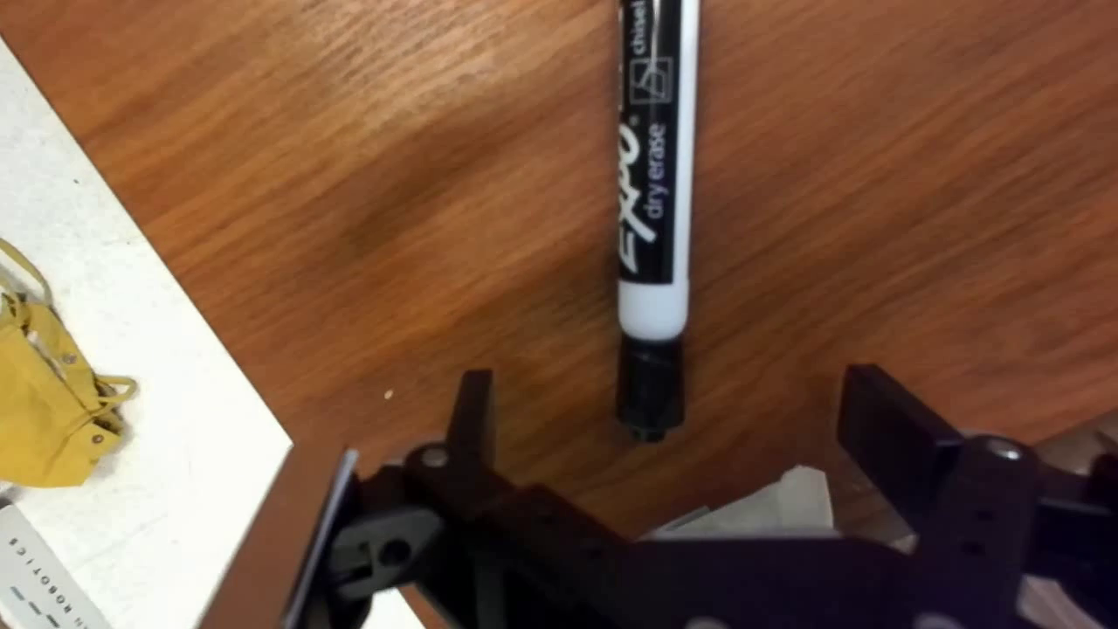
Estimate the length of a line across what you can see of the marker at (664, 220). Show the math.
Real size ≈ 1.7 cm
Endpoints: (619, 220), (691, 221)
Size in the image = √((691 − 619)² + (221 − 220)²) = 72 px
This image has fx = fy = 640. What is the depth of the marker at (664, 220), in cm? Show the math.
Distance from the camera = focal length × real size ÷ size in the image = 640 × 1.7 ÷ 72 = 15.1 cm
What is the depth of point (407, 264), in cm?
16.8
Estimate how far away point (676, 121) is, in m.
0.139
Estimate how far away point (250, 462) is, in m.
1.020
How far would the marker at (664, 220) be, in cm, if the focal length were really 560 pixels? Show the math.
Distance from the camera = focal length × real size ÷ size in the image = 560 × 1.7 ÷ 72 = 13.2 cm
